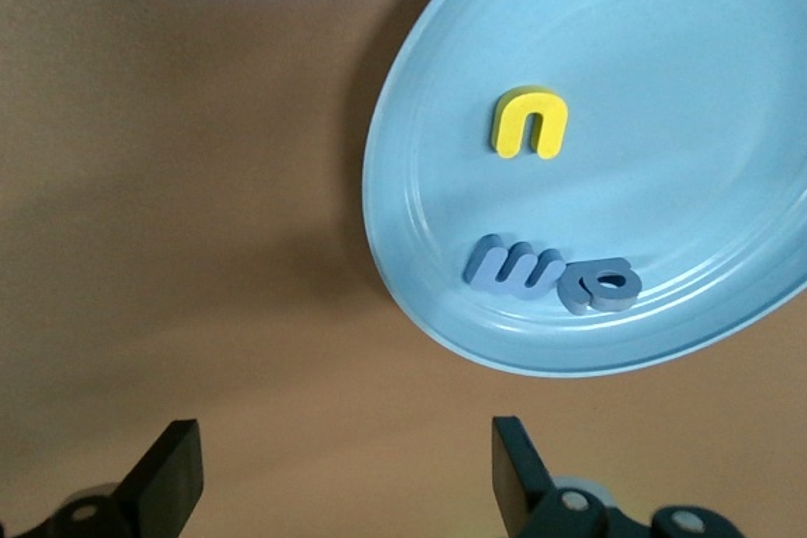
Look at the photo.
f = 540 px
Q1. how far left or right do the fingers have to go to be in line with the blue plate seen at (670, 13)
In cm, please.
A1. 10.4 right

